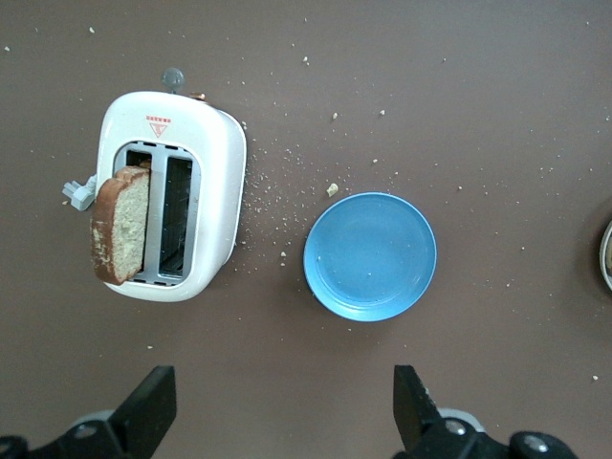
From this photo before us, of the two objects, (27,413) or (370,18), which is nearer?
(370,18)

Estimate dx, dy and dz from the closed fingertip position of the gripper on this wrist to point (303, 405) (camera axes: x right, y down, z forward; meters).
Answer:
(0.001, 0.227, 0.455)

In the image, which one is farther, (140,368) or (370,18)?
(140,368)

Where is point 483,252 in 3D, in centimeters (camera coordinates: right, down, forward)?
(27.3, 3.0, 57.9)

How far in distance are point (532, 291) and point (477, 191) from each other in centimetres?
19.3

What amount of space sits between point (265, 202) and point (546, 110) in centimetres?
43.3

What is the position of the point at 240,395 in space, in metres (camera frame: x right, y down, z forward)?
(-0.114, 0.268, 0.610)

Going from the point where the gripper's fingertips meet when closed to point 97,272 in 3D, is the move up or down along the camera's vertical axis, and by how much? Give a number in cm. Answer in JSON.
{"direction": "up", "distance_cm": 2.8}

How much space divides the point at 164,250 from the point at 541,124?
1.802 ft

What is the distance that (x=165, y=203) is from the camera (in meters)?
0.389

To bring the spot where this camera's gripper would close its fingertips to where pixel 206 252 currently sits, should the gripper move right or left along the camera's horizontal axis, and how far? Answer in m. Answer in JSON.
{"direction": "left", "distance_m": 0.100}

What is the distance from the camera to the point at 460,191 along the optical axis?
557mm

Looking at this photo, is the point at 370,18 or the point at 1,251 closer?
the point at 370,18

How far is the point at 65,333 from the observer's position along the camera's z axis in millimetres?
573

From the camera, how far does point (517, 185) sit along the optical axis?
559 millimetres

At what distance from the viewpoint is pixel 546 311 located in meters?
0.604

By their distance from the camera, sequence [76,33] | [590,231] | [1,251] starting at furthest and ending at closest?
[590,231]
[1,251]
[76,33]

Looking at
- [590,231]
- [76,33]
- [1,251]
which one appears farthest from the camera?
[590,231]

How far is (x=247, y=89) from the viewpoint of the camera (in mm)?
514

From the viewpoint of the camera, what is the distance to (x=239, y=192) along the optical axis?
511 millimetres

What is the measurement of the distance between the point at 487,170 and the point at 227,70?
0.404 meters

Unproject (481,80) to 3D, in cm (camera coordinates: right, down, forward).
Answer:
(24.6, -21.8, 52.5)

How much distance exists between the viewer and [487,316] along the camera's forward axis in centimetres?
60.1

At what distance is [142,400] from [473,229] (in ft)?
1.798

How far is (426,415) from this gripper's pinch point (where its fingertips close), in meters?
0.069

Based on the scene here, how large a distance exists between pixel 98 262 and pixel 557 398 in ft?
2.425

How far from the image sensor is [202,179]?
0.376 metres
